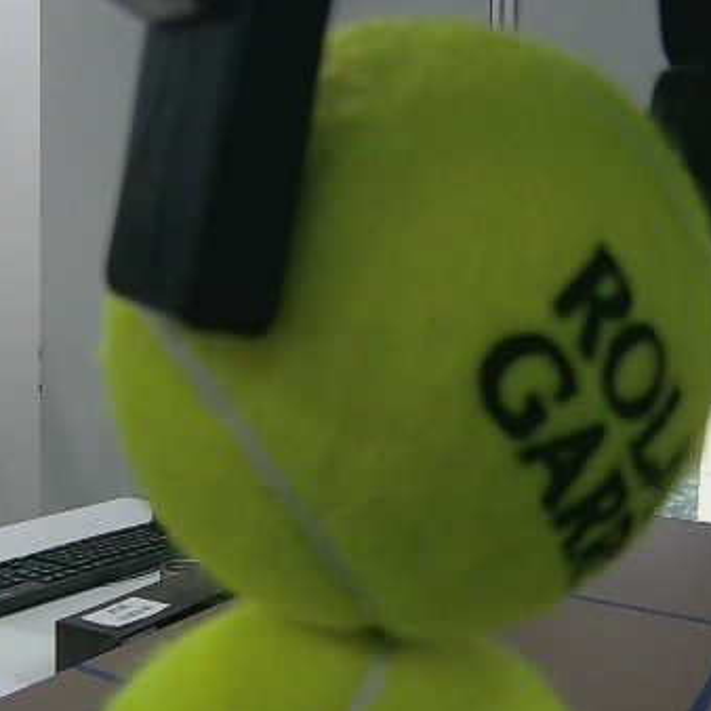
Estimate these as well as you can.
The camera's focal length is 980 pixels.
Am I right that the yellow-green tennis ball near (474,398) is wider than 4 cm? Yes
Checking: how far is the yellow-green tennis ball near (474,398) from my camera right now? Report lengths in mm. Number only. 95
